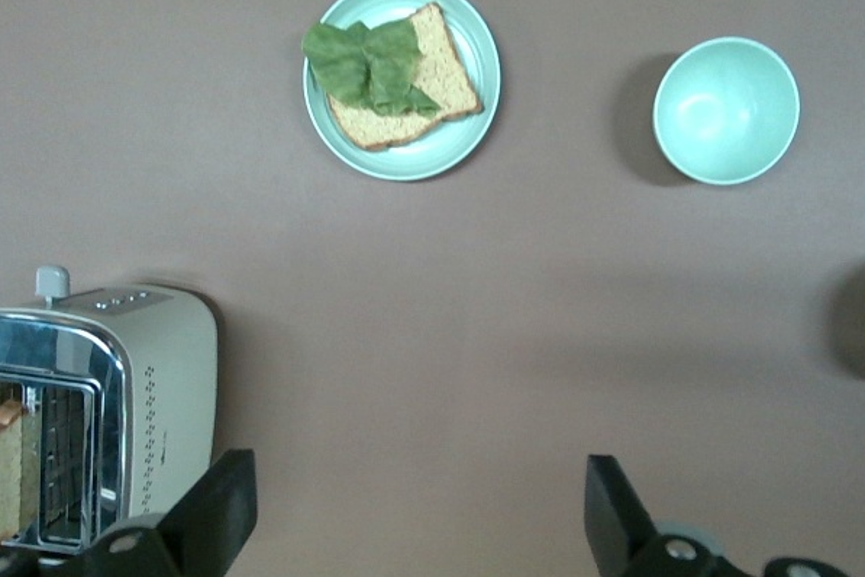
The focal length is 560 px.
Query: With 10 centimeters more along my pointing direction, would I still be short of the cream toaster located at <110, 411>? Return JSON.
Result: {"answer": true}
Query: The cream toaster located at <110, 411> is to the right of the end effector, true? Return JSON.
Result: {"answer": false}
